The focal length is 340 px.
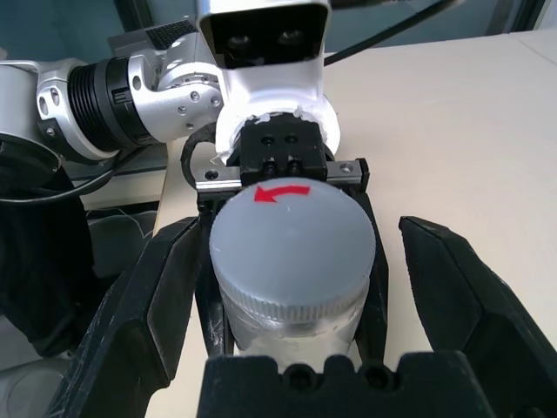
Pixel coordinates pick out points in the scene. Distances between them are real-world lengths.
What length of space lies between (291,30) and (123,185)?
1.056 meters

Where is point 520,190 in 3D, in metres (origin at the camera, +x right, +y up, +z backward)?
(0.255, 0.019, -0.351)

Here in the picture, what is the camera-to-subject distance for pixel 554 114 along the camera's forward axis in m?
0.446

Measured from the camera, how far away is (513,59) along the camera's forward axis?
575mm

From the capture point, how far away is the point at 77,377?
0.066 meters

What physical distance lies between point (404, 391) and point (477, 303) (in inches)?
1.29

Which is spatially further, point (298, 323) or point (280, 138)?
point (280, 138)

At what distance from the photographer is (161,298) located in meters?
0.088

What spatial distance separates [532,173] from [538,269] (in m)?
0.136

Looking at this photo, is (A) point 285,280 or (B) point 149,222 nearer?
(A) point 285,280

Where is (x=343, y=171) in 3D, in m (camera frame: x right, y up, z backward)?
(0.033, 0.017, -0.161)

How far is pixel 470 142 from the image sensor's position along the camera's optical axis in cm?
41.6

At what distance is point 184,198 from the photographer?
0.364m

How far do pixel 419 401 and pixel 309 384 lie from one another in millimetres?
18

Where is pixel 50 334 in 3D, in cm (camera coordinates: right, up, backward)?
(-47.7, -27.0, -73.0)

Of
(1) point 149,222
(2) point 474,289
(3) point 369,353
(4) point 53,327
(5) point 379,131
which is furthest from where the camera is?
(1) point 149,222

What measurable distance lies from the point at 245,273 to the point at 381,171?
32.3 cm

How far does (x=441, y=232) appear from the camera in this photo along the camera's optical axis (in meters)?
0.101

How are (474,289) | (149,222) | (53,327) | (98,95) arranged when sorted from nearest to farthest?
1. (474,289)
2. (98,95)
3. (53,327)
4. (149,222)

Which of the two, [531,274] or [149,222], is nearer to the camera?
[531,274]

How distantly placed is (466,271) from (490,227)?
281mm

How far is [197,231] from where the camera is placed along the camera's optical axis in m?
0.120

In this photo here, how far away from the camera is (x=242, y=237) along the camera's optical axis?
0.352 ft
